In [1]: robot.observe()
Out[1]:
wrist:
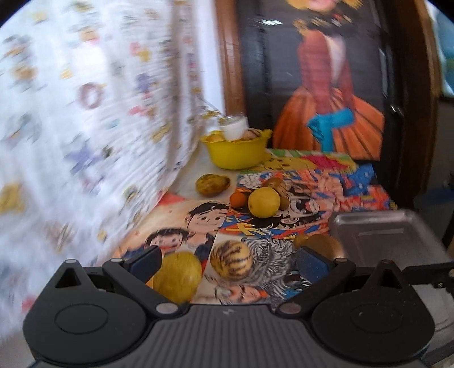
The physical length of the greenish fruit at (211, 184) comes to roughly 7.7 cm.
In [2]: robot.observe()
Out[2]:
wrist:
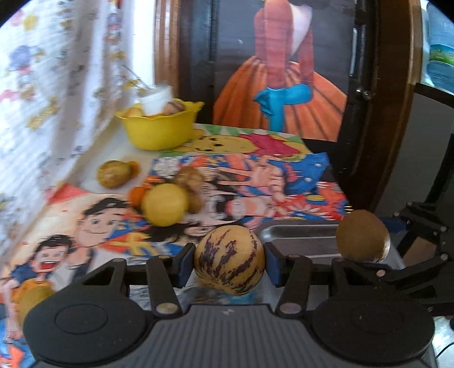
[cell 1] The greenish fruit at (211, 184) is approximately 5.2 cm in width.
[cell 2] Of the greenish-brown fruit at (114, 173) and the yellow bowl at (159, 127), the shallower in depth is the greenish-brown fruit.
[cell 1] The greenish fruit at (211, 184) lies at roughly 45.8 cm from the camera.
